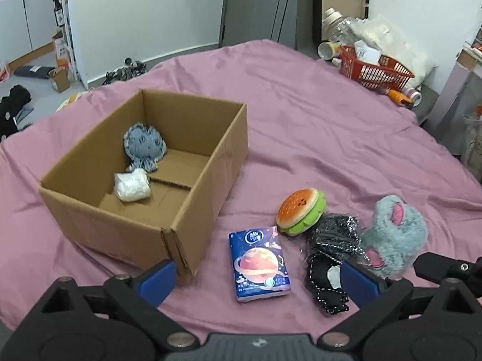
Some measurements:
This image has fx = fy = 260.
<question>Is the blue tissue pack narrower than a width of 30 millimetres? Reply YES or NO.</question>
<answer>NO</answer>
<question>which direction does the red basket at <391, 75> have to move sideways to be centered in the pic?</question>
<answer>Left</answer>
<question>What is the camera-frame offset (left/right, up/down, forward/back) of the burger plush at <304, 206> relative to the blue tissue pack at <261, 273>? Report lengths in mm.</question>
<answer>46 millimetres right / 63 millimetres up / 32 millimetres forward</answer>
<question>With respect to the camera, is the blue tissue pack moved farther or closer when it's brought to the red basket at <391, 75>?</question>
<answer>Farther</answer>
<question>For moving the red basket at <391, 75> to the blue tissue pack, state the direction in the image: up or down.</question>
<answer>Down</answer>
